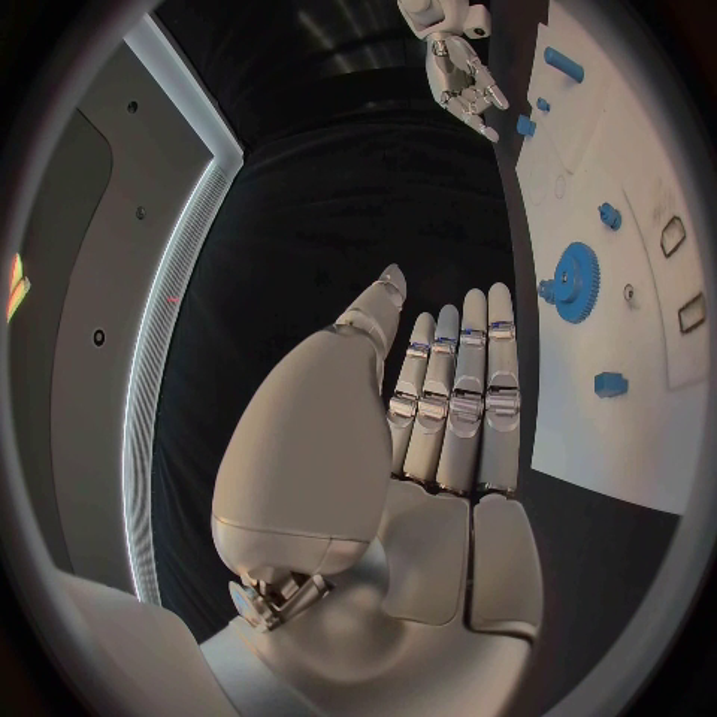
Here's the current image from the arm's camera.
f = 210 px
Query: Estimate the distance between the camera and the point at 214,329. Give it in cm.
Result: 77.4
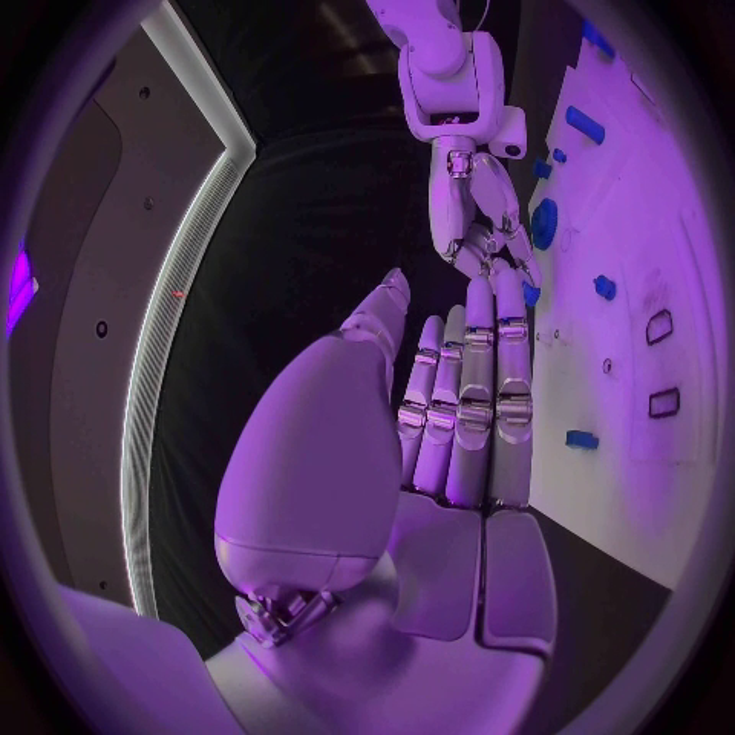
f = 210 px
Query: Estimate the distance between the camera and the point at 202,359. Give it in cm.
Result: 79.1
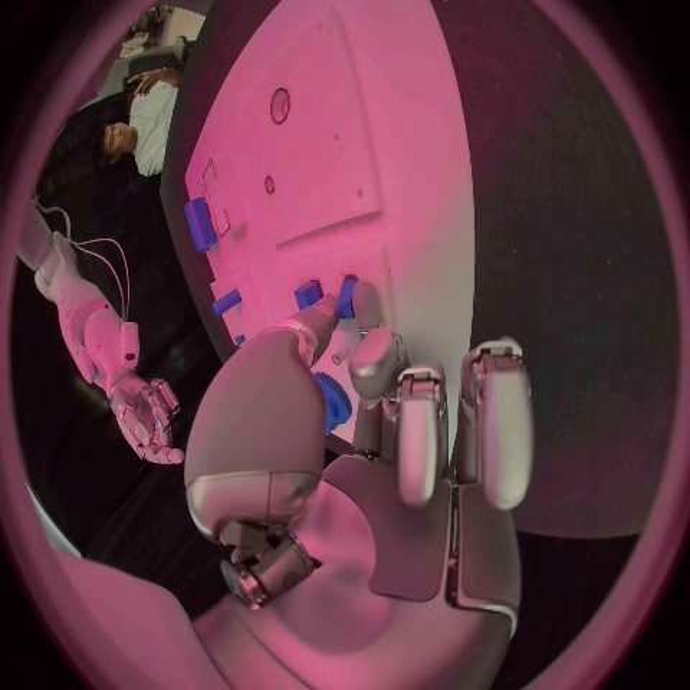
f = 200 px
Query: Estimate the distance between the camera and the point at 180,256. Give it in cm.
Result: 41.2
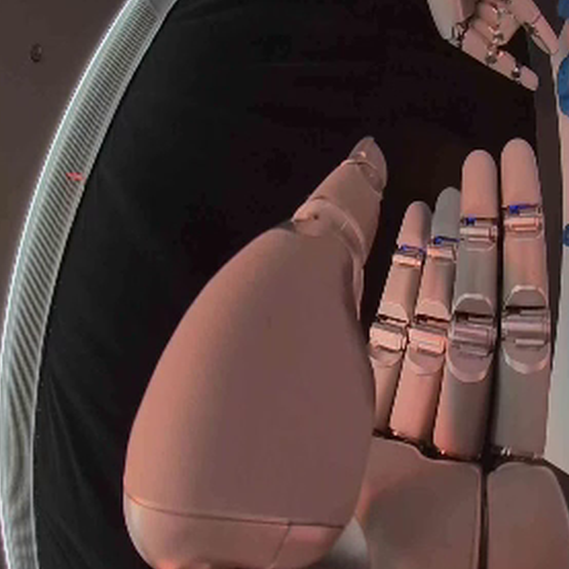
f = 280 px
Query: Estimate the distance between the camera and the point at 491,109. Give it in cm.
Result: 46.8
